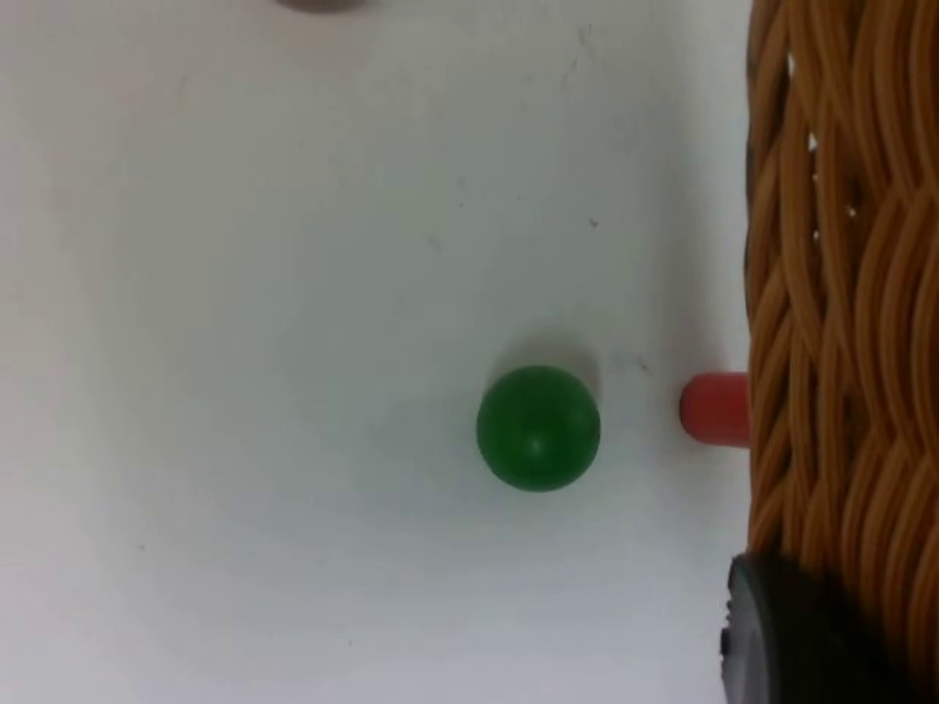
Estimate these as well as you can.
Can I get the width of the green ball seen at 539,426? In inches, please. 1.7 in
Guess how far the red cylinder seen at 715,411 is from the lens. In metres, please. 0.334 m
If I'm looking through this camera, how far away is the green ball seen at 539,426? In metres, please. 0.298 m
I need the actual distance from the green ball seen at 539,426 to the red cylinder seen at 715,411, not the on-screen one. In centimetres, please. 7.7 cm
